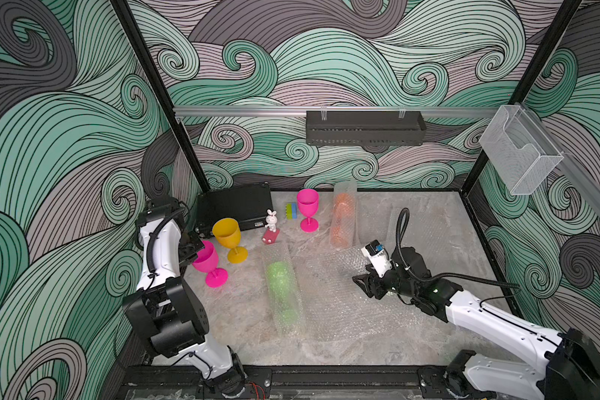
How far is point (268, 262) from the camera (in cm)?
91.6
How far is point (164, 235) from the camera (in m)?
0.537
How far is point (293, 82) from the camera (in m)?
0.920
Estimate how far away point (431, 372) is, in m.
0.748
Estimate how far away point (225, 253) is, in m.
1.025
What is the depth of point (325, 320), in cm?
85.3
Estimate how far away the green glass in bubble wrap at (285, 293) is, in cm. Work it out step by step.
Actual span: about 28.6 cm
Edges: (276, 248), (294, 338)
Span in pixels = sqrt((294 - 276)^2 + (338 - 248)^2) = 92 px
Focal length: about 270 px
Distance from the camera = focal length * actual span / span in pixels = 270 * 28.6 / 92 = 83.9 cm
